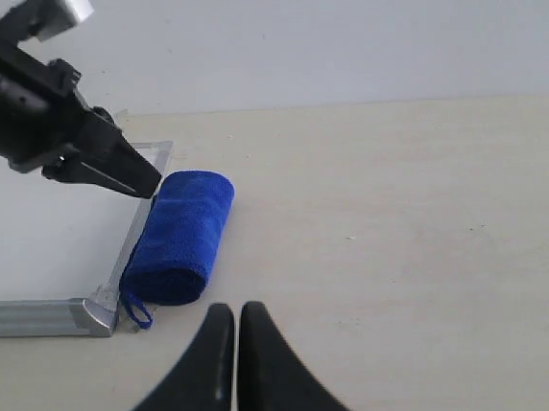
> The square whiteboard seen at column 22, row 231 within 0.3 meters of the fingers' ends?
no
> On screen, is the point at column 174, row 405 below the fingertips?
yes
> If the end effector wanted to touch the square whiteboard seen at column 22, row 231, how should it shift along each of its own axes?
0.210 meters left, then 0.110 meters down, then 0.332 meters forward
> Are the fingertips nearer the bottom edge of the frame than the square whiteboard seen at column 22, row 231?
yes
